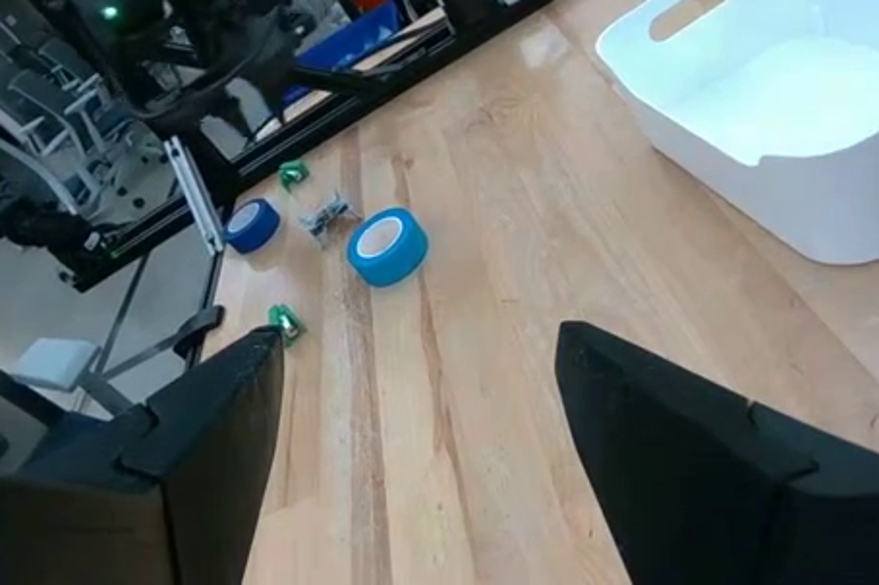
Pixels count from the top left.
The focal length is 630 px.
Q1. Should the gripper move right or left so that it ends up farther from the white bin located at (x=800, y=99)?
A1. left

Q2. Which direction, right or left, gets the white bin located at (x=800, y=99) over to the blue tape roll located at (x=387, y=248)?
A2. left

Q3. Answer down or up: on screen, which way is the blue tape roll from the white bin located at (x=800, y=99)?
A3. down

